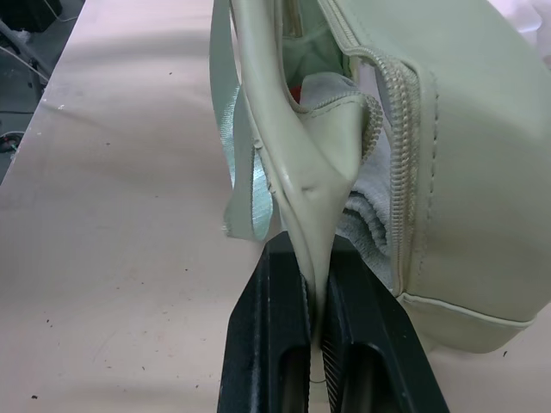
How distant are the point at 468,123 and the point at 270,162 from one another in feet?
0.159

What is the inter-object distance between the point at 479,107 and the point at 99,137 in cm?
27.8

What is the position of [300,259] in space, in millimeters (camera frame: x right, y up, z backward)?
(6, -10, -68)

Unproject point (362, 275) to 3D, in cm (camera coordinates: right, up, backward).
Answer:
(1.8, -1.4, -6.7)

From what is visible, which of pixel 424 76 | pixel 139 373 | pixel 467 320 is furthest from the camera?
pixel 139 373

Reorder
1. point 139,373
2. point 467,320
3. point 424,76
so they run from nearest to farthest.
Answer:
point 424,76
point 467,320
point 139,373

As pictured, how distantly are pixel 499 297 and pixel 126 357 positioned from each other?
0.170m

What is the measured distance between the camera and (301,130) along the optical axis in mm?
75

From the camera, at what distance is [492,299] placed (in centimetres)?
10.2

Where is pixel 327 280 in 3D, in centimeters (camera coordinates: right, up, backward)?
(1.1, -1.5, -6.9)

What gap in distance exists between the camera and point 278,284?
6.3 centimetres

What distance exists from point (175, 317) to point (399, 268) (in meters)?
0.136

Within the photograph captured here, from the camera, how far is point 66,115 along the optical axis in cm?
29.3

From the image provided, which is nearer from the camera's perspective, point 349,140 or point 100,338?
point 349,140

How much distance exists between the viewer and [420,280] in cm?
10.0

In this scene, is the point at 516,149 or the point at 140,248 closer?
the point at 516,149

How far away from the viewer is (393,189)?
8.3 centimetres

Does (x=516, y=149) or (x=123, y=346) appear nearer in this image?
(x=516, y=149)

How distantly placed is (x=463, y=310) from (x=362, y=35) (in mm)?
88

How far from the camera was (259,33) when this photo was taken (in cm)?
8.2

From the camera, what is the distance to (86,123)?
11.34 inches

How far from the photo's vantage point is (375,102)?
7.9 centimetres

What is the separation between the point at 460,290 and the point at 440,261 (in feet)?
0.052
